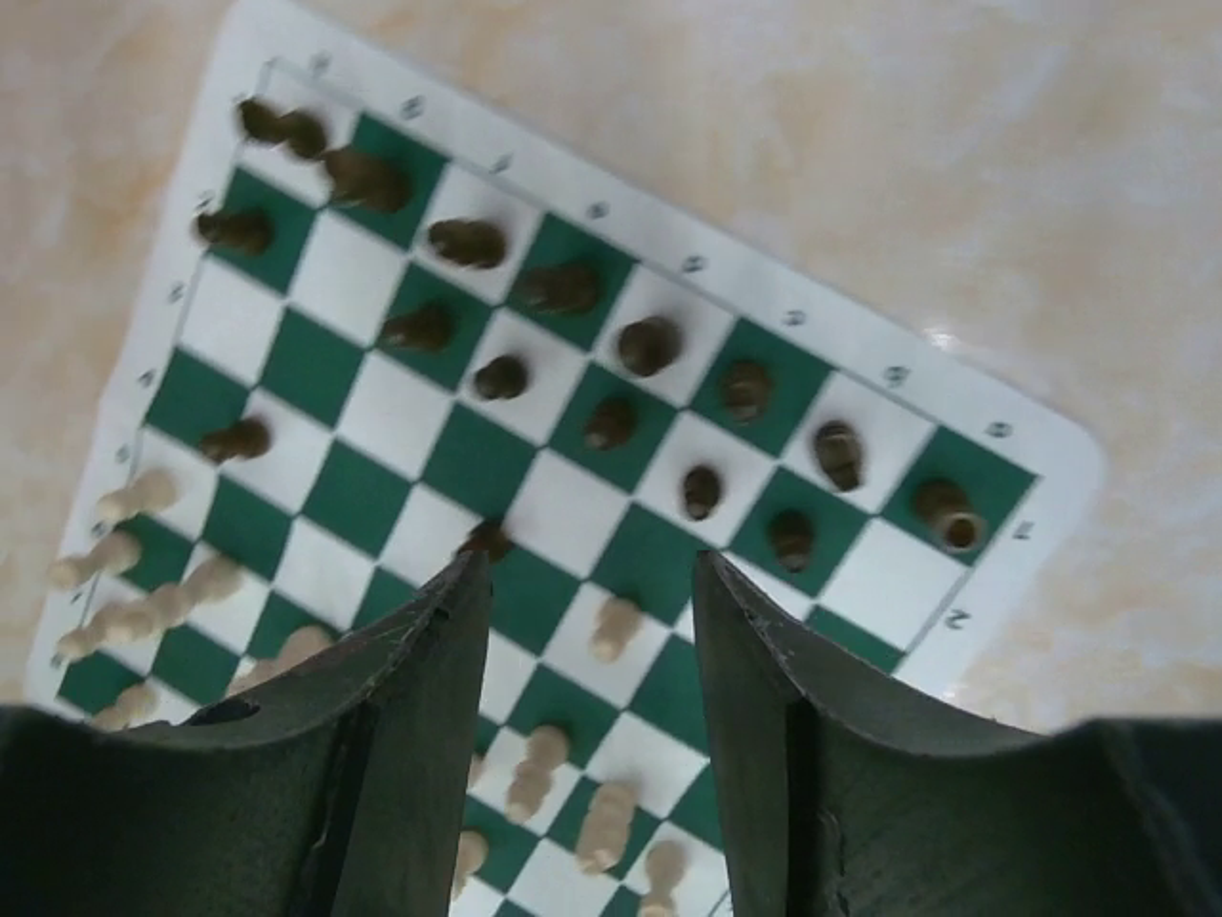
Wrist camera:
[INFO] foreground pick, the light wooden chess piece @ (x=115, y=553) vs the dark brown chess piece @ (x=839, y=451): dark brown chess piece
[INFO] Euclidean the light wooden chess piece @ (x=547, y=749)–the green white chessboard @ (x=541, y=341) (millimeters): 155
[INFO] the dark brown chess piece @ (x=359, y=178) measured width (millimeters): 15
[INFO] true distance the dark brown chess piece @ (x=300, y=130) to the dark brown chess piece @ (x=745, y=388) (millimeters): 174
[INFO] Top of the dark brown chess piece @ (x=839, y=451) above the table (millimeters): 38
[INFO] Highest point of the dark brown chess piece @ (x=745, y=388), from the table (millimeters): 41
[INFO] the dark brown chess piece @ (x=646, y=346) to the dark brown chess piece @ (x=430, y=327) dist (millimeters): 86
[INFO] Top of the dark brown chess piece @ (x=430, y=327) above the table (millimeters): 27
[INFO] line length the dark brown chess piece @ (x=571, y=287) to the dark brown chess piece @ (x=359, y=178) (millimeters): 74
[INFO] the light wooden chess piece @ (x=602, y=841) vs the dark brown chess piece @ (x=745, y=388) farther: light wooden chess piece
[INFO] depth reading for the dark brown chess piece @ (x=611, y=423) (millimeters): 243
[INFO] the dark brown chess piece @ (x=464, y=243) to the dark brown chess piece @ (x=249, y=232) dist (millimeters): 90
